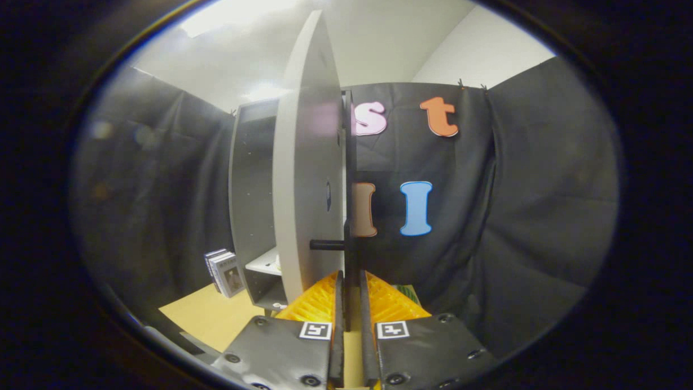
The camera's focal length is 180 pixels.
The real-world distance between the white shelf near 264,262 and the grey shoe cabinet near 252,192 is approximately 27.8cm.
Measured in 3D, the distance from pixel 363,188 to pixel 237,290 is 94.4cm.
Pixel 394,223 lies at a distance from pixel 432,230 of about 21.0cm.
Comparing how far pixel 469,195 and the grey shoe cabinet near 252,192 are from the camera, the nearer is the grey shoe cabinet near 252,192.
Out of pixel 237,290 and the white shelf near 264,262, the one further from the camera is pixel 237,290.
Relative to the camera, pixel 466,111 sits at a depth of 75.6cm.
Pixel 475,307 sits 68.9cm from the camera.
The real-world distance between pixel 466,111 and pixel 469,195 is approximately 53.0cm.
